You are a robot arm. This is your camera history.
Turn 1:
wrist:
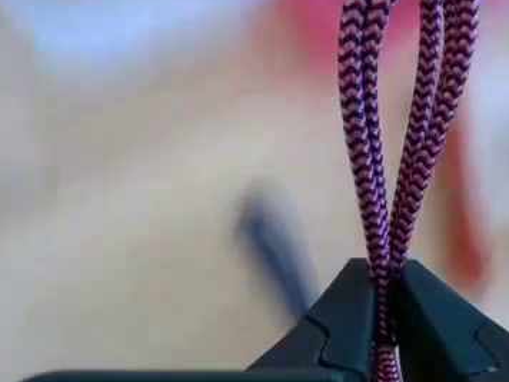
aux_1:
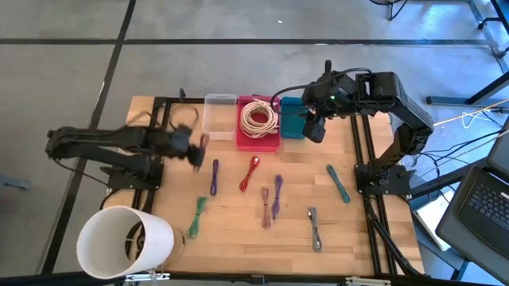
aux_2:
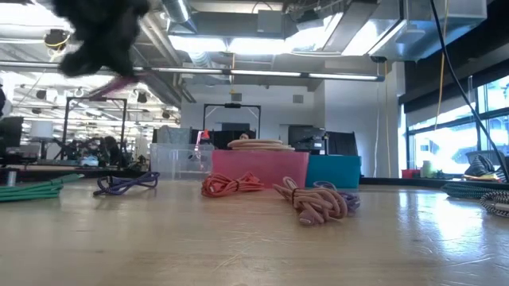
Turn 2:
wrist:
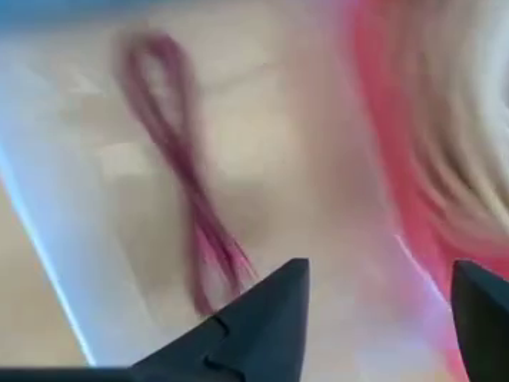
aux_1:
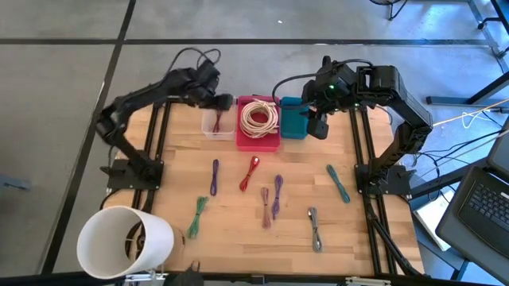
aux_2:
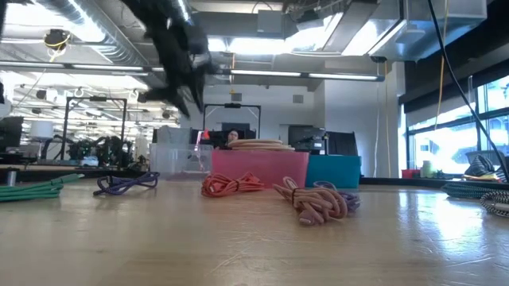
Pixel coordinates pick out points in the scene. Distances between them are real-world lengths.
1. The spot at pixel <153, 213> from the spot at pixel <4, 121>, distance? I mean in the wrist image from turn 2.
About 3.1 in, straight-line.
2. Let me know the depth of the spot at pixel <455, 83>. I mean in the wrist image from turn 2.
7.0 in.
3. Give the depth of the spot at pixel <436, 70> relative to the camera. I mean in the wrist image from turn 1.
It's about 3.4 in away.
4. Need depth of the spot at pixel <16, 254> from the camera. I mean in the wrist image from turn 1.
I'd estimate 9.6 in.
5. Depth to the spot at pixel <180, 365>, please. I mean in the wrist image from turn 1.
That's 9.9 in.
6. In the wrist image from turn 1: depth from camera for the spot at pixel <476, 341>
That's 2.5 in.
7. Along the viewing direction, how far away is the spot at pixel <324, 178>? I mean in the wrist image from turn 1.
11.6 in, roughly.
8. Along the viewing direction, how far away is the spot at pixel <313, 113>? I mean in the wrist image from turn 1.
11.8 in from the camera.
